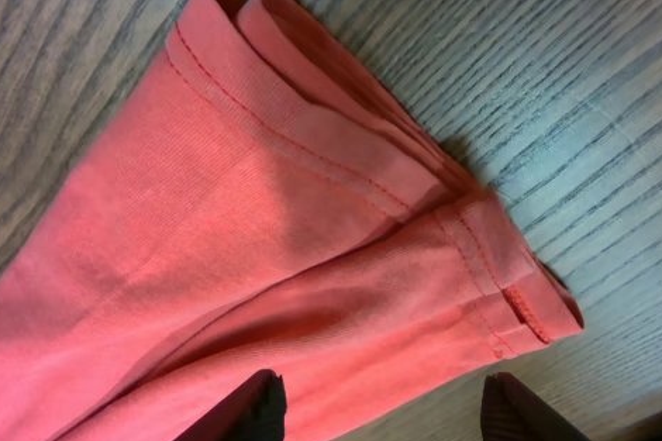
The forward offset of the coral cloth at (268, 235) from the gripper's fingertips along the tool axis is 6.0 cm.
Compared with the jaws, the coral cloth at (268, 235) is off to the left.
